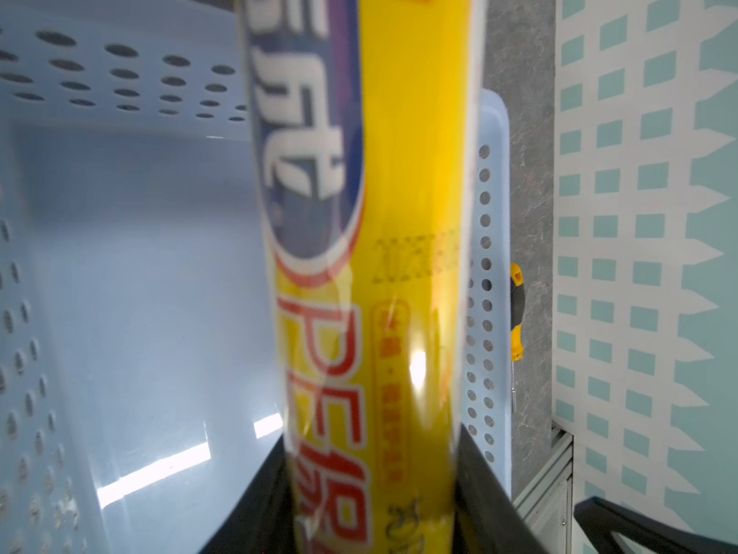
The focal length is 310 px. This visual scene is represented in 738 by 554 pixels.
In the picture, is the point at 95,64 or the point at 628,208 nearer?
the point at 95,64

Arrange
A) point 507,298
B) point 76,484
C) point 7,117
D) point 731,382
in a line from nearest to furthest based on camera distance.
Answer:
1. point 7,117
2. point 76,484
3. point 507,298
4. point 731,382

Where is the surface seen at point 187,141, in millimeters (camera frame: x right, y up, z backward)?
(-98, 68, -165)

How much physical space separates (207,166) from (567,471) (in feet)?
2.213

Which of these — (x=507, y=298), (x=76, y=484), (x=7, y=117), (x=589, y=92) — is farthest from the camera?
(x=589, y=92)

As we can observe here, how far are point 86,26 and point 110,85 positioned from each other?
0.031 m

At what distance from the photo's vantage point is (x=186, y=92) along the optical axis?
0.126 metres

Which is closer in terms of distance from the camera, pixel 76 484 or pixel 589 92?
pixel 76 484

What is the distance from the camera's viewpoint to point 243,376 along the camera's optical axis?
197 mm

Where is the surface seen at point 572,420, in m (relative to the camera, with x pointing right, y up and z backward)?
(0.350, -0.230, -0.536)

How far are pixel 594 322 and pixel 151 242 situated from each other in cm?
57.3

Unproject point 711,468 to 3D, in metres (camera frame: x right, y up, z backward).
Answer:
(0.444, -0.233, -0.404)

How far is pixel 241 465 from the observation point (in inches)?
7.92

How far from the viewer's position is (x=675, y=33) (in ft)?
1.193

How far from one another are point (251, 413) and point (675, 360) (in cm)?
53.1

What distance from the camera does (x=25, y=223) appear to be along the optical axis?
0.442 feet

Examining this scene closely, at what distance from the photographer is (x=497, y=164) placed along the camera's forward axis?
0.219m

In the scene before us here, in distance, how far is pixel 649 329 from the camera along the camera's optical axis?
0.431m

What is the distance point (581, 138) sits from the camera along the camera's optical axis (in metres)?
0.458

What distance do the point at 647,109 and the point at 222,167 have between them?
1.695ft

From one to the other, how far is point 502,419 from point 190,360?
0.227m

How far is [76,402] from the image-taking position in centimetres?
15.1
